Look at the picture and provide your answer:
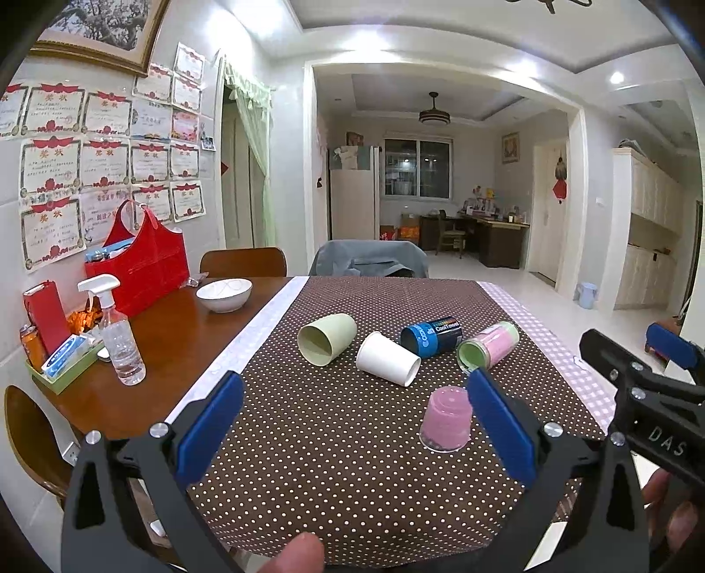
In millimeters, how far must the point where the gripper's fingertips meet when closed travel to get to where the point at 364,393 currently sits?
298

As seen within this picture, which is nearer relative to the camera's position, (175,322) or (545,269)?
(175,322)

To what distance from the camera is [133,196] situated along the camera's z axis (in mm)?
771

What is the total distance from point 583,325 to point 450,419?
8.916ft

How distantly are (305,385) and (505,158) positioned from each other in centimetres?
515.3

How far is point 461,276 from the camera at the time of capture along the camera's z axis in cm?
334.5

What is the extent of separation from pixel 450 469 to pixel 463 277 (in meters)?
3.332

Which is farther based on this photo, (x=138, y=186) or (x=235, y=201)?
(x=235, y=201)

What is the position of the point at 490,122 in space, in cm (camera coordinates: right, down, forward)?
(244.1, -309.5, 368.6)

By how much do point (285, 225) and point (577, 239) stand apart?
3.268 metres

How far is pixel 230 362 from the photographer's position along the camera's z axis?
46.6cm

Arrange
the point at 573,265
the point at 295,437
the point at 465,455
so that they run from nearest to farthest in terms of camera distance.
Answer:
the point at 465,455 < the point at 295,437 < the point at 573,265

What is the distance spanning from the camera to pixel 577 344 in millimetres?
1670

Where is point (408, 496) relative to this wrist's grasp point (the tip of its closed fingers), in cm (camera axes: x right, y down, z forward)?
(5.8, 18.0, 9.9)

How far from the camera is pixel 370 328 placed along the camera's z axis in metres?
0.607

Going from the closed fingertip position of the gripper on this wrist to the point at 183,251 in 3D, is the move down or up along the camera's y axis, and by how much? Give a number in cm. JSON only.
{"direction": "up", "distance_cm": 20.8}

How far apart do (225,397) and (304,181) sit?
253.2 centimetres

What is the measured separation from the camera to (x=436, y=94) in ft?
10.080

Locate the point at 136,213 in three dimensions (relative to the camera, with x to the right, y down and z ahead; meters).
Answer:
(-0.888, -0.335, 0.805)

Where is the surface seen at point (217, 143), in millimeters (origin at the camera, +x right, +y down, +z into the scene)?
(-856, -948, 1347)

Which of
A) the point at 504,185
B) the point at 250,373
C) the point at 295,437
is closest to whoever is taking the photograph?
the point at 295,437

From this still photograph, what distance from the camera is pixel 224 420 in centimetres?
8.7

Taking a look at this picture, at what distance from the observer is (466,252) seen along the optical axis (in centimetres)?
459.9

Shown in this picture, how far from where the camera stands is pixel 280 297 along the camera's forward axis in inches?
30.92

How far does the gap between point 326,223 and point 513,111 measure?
341.5 cm

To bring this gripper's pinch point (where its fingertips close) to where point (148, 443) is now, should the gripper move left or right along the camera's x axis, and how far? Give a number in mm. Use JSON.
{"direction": "left", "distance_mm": 62}

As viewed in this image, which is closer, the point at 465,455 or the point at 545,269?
the point at 465,455
